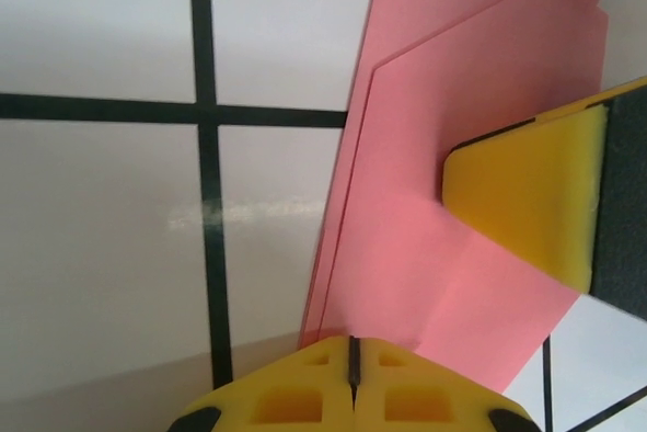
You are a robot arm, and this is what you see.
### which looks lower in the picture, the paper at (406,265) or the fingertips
The fingertips

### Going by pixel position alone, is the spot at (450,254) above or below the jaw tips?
Above

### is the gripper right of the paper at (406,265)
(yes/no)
No

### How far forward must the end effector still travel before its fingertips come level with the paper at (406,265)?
1.9 cm

